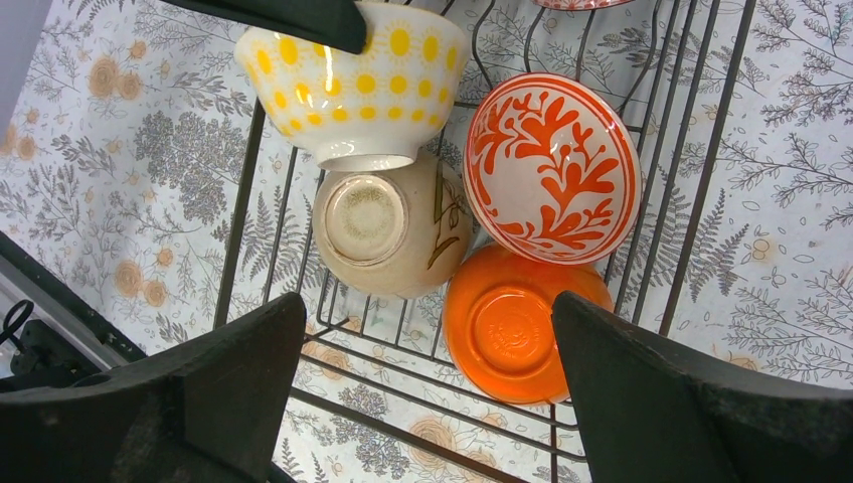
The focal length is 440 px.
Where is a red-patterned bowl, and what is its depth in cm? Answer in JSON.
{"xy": [552, 161], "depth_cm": 29.6}
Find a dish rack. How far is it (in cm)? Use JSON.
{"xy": [667, 29], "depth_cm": 29.4}
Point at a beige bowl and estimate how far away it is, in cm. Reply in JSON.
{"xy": [392, 215], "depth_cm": 27.0}
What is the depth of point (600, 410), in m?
0.109
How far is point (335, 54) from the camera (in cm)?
18.2
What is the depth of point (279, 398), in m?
0.123
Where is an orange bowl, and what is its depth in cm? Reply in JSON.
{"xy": [505, 289], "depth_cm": 25.5}
